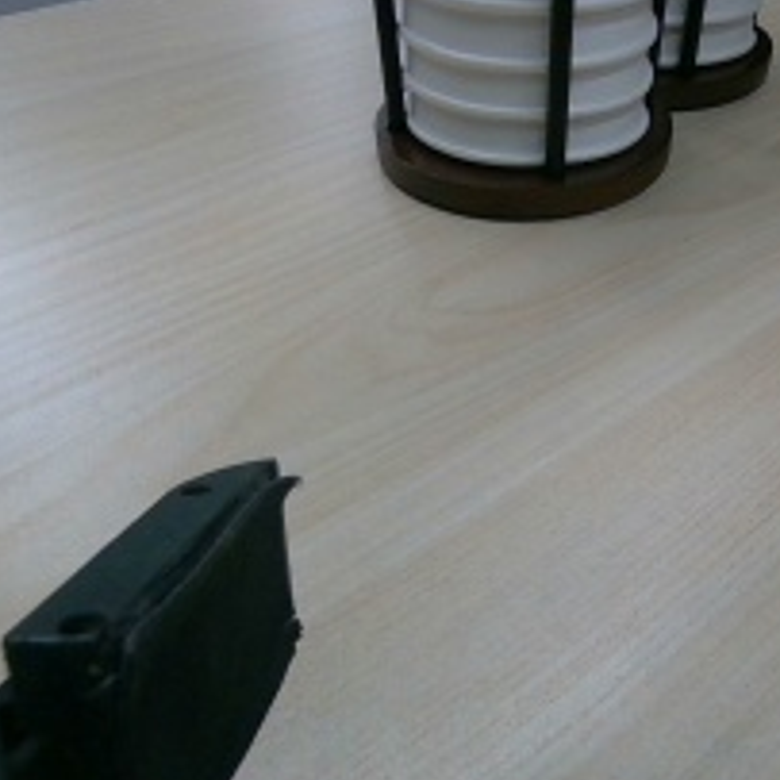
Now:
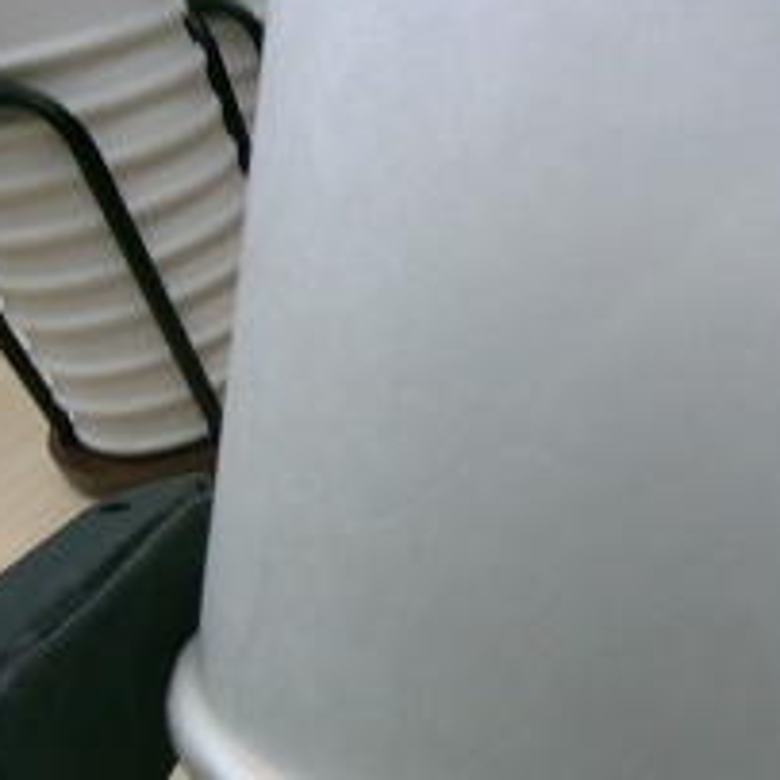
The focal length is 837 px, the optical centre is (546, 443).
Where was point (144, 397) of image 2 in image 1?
[496, 104]
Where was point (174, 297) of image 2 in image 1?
[579, 6]
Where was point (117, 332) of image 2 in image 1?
[500, 25]
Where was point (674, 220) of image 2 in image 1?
out of view
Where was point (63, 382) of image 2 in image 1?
[417, 59]
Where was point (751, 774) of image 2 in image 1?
out of view
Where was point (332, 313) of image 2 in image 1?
out of view
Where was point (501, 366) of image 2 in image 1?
out of view
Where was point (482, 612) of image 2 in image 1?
out of view
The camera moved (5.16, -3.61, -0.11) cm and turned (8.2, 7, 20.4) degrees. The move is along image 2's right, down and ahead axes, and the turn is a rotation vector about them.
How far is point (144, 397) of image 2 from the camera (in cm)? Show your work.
Same point in image 1: (496, 104)
Lens distortion: small
Corrected for the turn = (496, 104) rotated by (-8.2, -7, -20.4) degrees = (306, 284)
Disparity in x = 306 - 144 = 162 px
Pixels from centre = 306 - 546 = -240 px
Depth = (focal length * move right - pixels from centre * move ahead) / disparity = (837 * 5.16 - (-240) * (-0.11)) / 162 = (4318.92 - 26.4) / 162 = 4292.52 / 162 = 26.5 cm
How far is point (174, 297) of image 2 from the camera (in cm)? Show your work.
Same point in image 1: (579, 6)
Lens distortion: small
Corrected for the turn = (579, 6) rotated by (-8.2, -7, -20.4) degrees = (353, 174)
Disparity in x = 353 - 174 = 179 px
Pixels from centre = 353 - 546 = -193 px
Depth = (focal length * move right - pixels from centre * move ahead) / disparity = (837 * 5.16 - (-193) * (-0.11)) / 179 = (4318.92 - 21.23) / 179 = 4297.69 / 179 = 24.0 cm
